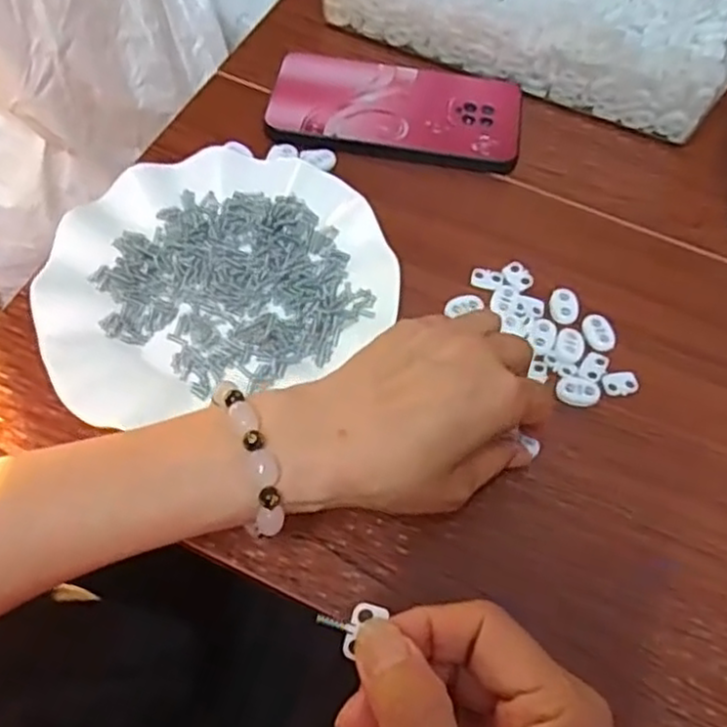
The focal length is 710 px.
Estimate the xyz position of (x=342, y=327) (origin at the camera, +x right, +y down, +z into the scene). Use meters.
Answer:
(-0.011, -0.019, 0.377)

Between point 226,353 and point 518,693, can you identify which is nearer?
point 518,693

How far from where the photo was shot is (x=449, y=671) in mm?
242

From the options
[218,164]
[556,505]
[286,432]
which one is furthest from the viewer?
[218,164]

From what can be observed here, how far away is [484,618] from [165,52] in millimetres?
663

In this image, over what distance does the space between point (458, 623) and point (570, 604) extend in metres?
0.119

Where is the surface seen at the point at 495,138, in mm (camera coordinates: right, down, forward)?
(85, -145, 455)

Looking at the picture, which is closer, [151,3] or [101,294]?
[101,294]

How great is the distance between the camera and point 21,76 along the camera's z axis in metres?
0.628

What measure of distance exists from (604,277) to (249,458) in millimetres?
258

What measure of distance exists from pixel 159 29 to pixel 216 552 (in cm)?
57.8

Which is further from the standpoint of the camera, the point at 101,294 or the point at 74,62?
the point at 74,62

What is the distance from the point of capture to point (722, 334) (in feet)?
1.323

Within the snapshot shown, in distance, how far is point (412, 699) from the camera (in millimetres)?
212

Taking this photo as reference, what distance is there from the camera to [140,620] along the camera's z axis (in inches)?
17.58

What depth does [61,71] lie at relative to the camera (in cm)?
64.5

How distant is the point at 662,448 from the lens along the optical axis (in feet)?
1.199

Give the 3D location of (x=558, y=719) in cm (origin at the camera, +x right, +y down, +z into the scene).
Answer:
(5.9, 10.7, 21.3)

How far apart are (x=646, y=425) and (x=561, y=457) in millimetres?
49

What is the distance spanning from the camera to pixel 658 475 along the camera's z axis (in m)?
0.359

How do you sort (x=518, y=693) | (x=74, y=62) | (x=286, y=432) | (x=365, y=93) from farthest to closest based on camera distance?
(x=74, y=62), (x=365, y=93), (x=286, y=432), (x=518, y=693)

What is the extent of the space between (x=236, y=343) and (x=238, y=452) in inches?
5.10

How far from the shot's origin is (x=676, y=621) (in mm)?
327
